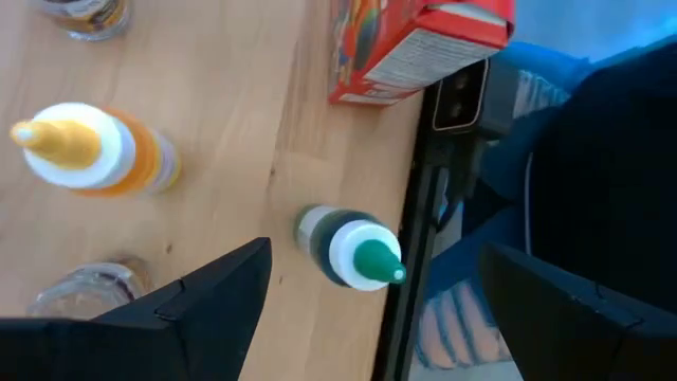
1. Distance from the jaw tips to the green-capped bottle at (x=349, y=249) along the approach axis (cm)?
2.4 cm
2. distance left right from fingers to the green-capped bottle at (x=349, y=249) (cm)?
Left by 0.7 cm
